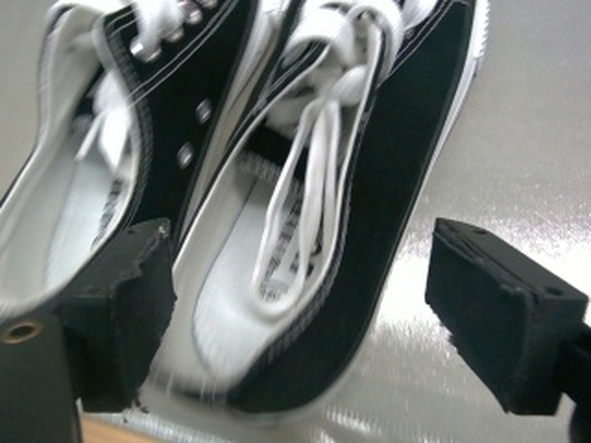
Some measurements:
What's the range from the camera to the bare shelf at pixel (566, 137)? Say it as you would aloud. Three hundred seventy-six millimetres
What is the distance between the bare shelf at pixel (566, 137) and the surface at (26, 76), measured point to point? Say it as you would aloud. Five hundred ninety-nine millimetres
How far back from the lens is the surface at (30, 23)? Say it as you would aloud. Five hundred six millimetres
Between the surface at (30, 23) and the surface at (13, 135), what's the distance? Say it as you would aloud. One hundred seventy-two millimetres
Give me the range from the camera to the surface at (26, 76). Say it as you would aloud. Four hundred seventy-eight millimetres
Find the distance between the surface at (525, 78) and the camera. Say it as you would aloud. Three hundred ninety-eight millimetres
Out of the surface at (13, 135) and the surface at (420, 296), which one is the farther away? The surface at (13, 135)
